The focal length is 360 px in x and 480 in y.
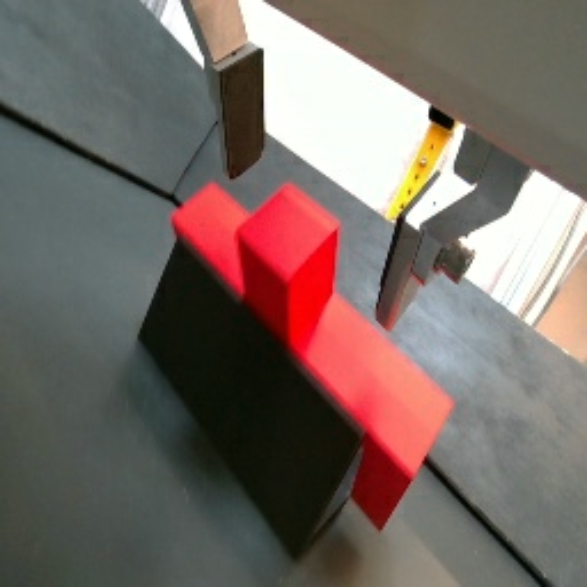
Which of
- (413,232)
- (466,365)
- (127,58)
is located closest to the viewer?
(413,232)

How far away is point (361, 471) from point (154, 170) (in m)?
0.441

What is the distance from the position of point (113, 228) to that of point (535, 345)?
44.7 cm

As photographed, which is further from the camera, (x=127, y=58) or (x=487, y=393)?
(x=127, y=58)

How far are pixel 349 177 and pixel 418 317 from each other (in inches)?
11.69

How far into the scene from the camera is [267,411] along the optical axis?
156mm

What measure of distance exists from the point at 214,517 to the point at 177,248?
0.101m

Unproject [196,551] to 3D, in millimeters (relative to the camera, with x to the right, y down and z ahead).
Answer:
(-30, 64, 119)

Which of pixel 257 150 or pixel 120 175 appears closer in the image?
pixel 257 150

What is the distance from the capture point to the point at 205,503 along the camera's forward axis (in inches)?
5.44

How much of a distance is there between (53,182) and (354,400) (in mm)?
282

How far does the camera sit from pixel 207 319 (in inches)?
6.89

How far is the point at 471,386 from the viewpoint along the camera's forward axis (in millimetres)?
374

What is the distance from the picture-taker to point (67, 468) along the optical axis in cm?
11.3

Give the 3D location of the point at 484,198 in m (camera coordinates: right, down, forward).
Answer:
(0.048, -0.018, 0.086)

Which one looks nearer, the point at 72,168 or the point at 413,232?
the point at 413,232

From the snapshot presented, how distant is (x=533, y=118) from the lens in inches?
2.15

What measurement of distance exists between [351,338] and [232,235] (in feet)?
0.255

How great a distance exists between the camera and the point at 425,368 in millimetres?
385

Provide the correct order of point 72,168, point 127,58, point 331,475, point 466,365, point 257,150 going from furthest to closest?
1. point 127,58
2. point 466,365
3. point 72,168
4. point 257,150
5. point 331,475

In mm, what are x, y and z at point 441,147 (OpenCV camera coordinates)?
(228, -164, 526)

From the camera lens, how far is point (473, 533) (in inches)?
11.19

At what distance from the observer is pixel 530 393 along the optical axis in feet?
1.219
